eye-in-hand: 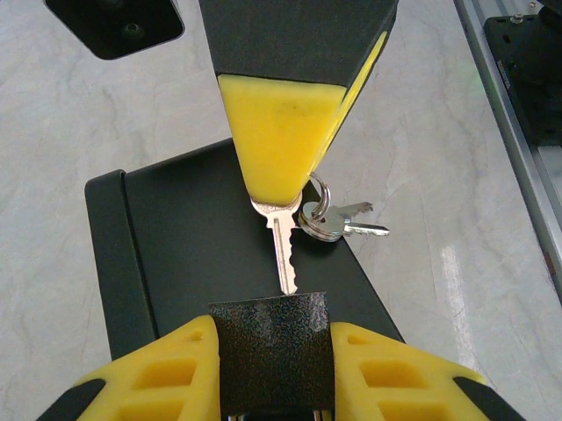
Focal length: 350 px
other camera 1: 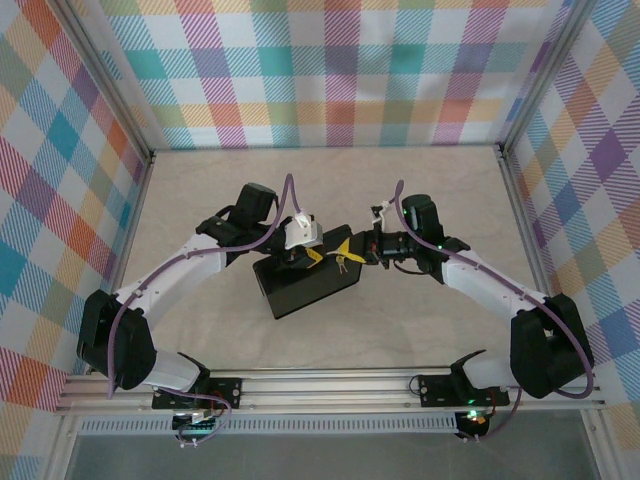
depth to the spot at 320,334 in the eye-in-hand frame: 8.4 cm.
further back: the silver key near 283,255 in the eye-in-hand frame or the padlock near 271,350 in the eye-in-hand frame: The silver key.
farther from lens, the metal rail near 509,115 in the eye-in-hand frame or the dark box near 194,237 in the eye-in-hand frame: The metal rail.
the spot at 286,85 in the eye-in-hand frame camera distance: 8.9 cm.
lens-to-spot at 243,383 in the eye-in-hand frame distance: 8.2 cm.
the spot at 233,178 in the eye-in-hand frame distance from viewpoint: 13.6 cm.
